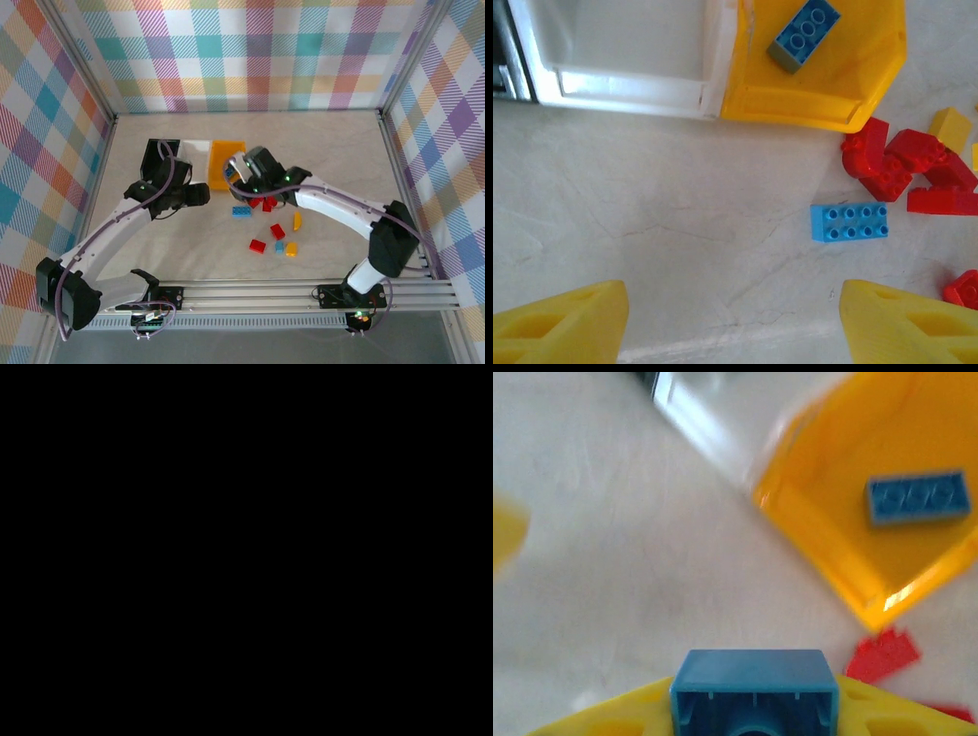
Input: Tell me how far into the scene the orange-yellow bin at 816,520 sits, measured from the camera. Answer in cm.
Output: The camera sees the orange-yellow bin at 816,520 at a depth of 24 centimeters.
Input: Estimate the camera's range to the small blue brick at 755,708. Answer in cm.
Output: The camera depth at the small blue brick at 755,708 is 8 centimeters.
Input: Would the desk at 616,543 be more than 72 centimeters from the camera in this shot?
Output: no
Input: 50 centimeters: is the point at 525,437 farther than that from the camera?
Output: no
Input: the depth at the point at 516,732 (cm)?
Output: The point at 516,732 has a depth from the camera of 27 centimeters.
